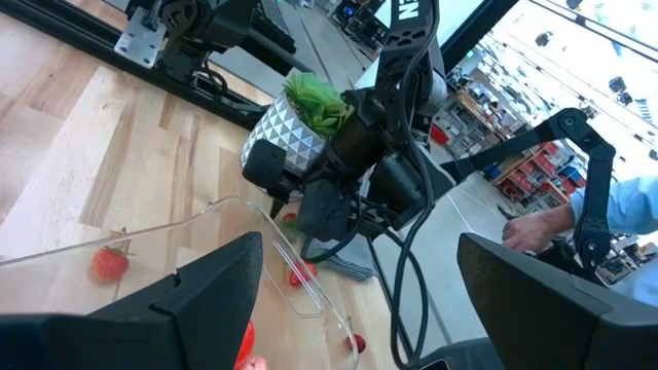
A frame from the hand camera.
Prompt: Does the camera see pixel (175, 199) at a greater distance than pixel (549, 182)?
Response: No

Prompt: what is the distance from camera to pixel (540, 85) minus the distance to pixel (28, 29)
Response: 3.950 meters

Prompt: distance camera pixel (266, 121)
Response: 0.469 meters

Prompt: How far back from the lens is pixel (211, 131)?
Response: 0.510 meters

